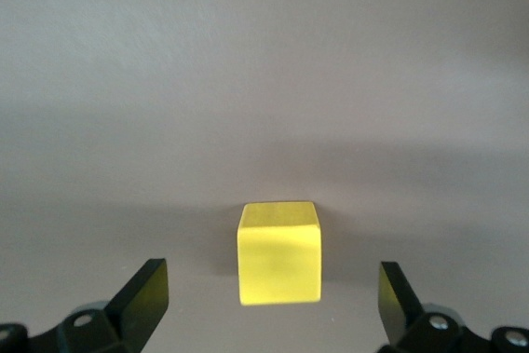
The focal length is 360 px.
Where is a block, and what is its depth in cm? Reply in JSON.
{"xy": [279, 252], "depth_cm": 20.8}
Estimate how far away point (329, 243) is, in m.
0.265
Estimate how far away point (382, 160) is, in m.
0.258
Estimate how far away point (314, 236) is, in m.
0.208
